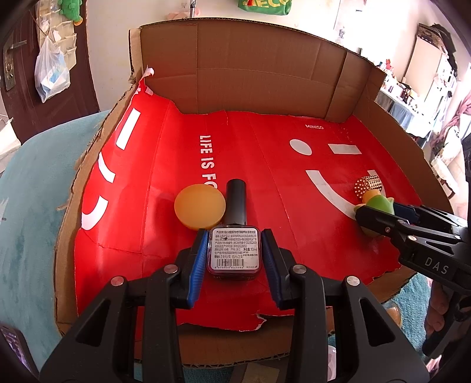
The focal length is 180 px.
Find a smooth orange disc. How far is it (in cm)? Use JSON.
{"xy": [199, 207], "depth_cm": 12.8}
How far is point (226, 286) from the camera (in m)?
0.111
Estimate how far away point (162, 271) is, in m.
0.073
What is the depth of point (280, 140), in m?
0.220
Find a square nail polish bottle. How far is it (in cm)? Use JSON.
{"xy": [234, 250], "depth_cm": 10.5}
